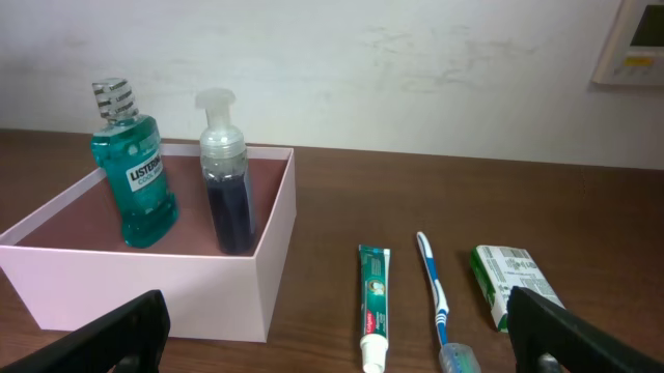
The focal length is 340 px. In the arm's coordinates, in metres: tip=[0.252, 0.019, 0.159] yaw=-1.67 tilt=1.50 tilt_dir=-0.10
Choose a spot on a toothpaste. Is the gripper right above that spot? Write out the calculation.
Toothpaste: pixel (375, 257)
Going straight down, the gripper lands: below the image
Offset right in the image ≈ 0.050 m
Offset up in the image ≈ 0.207 m
Image right, in the arm's axes = (cos(yaw), sin(yaw)) = (cos(-1.67), sin(-1.67)) = (-0.099, -0.995)
Image up, in the arm's axes = (-sin(yaw), cos(yaw)) = (0.995, -0.099)
Move = offset right · image right + offset up · image up = 0.050 · (-0.099, -0.995) + 0.207 · (0.995, -0.099) = (0.201, -0.070) m
Target = tip + move = (0.252, 0.019) + (0.201, -0.070) = (0.453, -0.051) m
Length of the move = √(0.201² + (-0.070)²) = 0.213 m
Lined up (within 0.02 m)? 0.213 ≥ 0.02, so no
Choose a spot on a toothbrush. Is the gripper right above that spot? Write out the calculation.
Toothbrush: pixel (462, 357)
Going straight down, the gripper lands: below the image
Offset right in the image ≈ 0.103 m
Offset up in the image ≈ 0.094 m
Image right, in the arm's axes = (cos(yaw), sin(yaw)) = (cos(-1.67), sin(-1.67)) = (-0.099, -0.995)
Image up, in the arm's axes = (-sin(yaw), cos(yaw)) = (0.995, -0.099)
Move = offset right · image right + offset up · image up = 0.103 · (-0.099, -0.995) + 0.094 · (0.995, -0.099) = (0.083, -0.112) m
Target = tip + move = (0.252, 0.019) + (0.083, -0.112) = (0.335, -0.093) m
Length of the move = √(0.083² + (-0.112)²) = 0.139 m
Lined up (within 0.02 m)? 0.139 ≥ 0.02, so no
